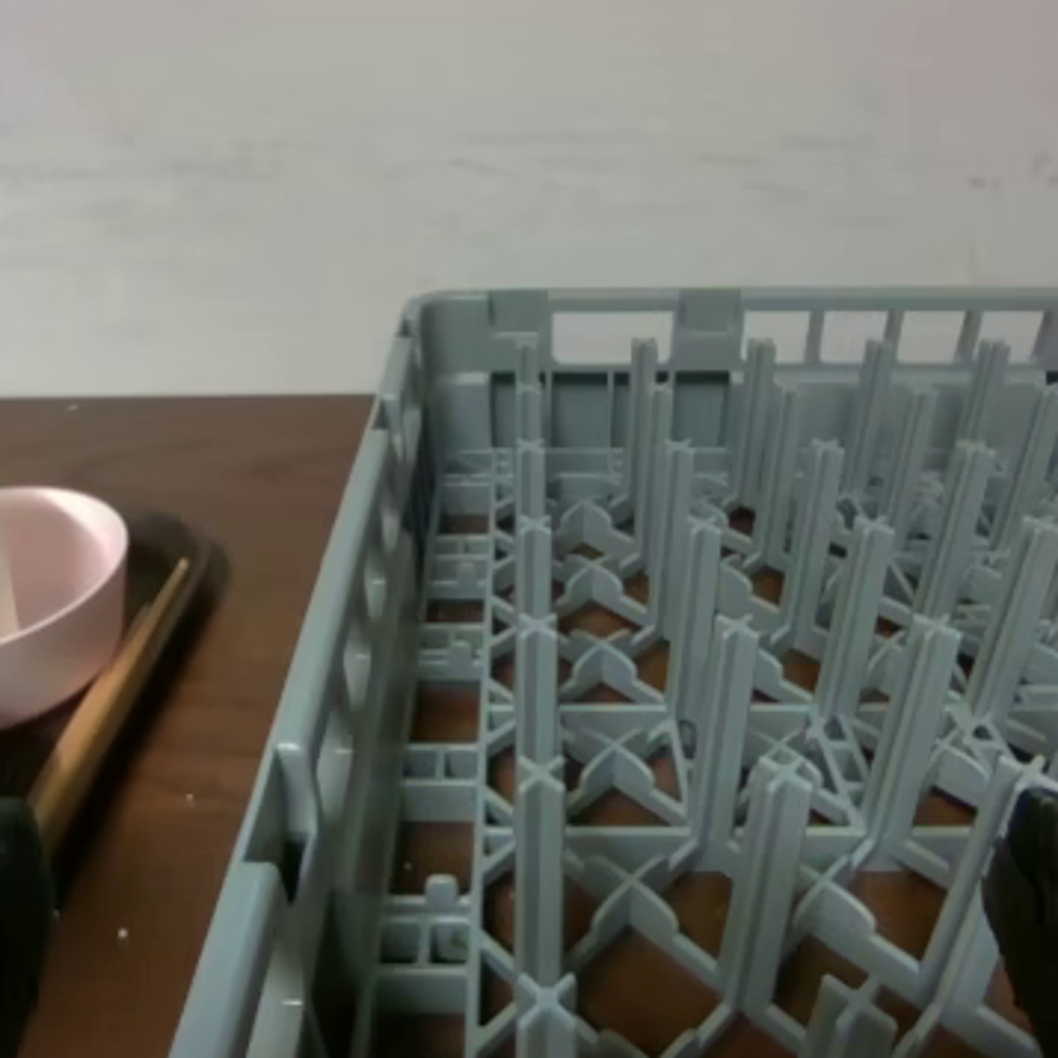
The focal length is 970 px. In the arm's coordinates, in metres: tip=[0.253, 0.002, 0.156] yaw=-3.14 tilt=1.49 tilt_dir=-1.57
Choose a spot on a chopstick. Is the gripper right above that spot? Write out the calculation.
Chopstick: at (69, 772)
Going straight down, the gripper lands: below the image
Error right in the image ≈ -0.147 m
Error up in the image ≈ 0.165 m
Image right, in the arm's axes = (cos(yaw), sin(yaw)) = (cos(-3.14), sin(-3.14)) = (-1.000, -0.002)
Image up, in the arm's axes = (-sin(yaw), cos(yaw)) = (0.002, -1.000)
Move = error right × image right + error up × image up = -0.147 × (-1.000, -0.002) + 0.165 × (0.002, -1.000) = (0.147, -0.165) m
Target = tip + move = (0.253, 0.002) + (0.147, -0.165) = (0.400, -0.163) m
Distance to move = √(0.147² + (-0.165)²) = 0.221 m
Lined up (within 0.02 m)? 0.221 ≥ 0.02, so no
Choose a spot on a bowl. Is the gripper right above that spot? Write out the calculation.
Bowl: at (16, 677)
Going straight down, the gripper lands: below the image
Error right in the image ≈ -0.173 m
Error up in the image ≈ 0.193 m
Image right, in the arm's axes = (cos(yaw), sin(yaw)) = (cos(-3.14), sin(-3.14)) = (-1.000, -0.002)
Image up, in the arm's axes = (-sin(yaw), cos(yaw)) = (0.002, -1.000)
Move = error right × image right + error up × image up = -0.173 × (-1.000, -0.002) + 0.193 × (0.002, -1.000) = (0.173, -0.193) m
Target = tip + move = (0.253, 0.002) + (0.173, -0.193) = (0.426, -0.191) m
Distance to move = √(0.173² + (-0.193)²) = 0.259 m
Lined up (within 0.02 m)? 0.259 ≥ 0.02, so no
